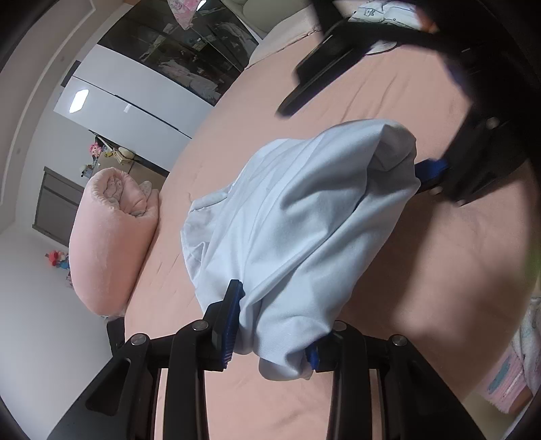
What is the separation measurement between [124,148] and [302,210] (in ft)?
6.757

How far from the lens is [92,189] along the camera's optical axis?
638mm

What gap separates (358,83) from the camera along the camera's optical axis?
0.225 metres

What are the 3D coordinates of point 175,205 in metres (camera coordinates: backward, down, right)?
(-0.685, -0.097, -0.331)

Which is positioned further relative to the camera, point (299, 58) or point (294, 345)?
point (299, 58)

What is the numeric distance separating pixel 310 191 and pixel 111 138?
2111 millimetres

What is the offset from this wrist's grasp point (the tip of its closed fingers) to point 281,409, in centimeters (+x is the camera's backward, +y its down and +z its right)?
(-0.5, 12.3, 1.2)

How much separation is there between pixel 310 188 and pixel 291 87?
42.1 centimetres

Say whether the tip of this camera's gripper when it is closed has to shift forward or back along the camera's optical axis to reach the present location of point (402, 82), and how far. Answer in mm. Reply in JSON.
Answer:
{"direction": "forward", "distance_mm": 35}

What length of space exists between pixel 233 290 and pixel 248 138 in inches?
15.43

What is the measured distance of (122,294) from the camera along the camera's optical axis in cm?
74.5

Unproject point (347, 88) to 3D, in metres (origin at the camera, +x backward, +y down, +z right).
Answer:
(-0.239, -0.213, 0.117)

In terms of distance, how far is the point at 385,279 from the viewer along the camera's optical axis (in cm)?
12.8

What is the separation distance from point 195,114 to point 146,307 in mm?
1775

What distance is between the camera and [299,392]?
135 millimetres

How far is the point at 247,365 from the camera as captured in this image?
187 millimetres

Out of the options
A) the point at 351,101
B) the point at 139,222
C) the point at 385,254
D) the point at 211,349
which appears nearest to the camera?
the point at 211,349

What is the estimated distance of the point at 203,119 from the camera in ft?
5.613

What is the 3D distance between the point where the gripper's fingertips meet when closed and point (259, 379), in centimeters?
11.6

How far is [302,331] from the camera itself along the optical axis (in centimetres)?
8.1

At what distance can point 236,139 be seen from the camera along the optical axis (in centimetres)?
47.3

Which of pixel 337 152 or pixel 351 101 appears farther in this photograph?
pixel 351 101

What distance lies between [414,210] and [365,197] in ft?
0.254

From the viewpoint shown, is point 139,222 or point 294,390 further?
point 139,222

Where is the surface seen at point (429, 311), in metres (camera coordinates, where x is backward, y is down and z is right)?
(-0.097, 0.050, 0.103)

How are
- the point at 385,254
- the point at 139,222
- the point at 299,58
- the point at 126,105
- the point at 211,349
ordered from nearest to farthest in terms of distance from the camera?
the point at 211,349 → the point at 385,254 → the point at 299,58 → the point at 139,222 → the point at 126,105

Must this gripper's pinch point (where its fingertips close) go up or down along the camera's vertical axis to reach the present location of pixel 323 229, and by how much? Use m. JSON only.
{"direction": "up", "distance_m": 0.036}
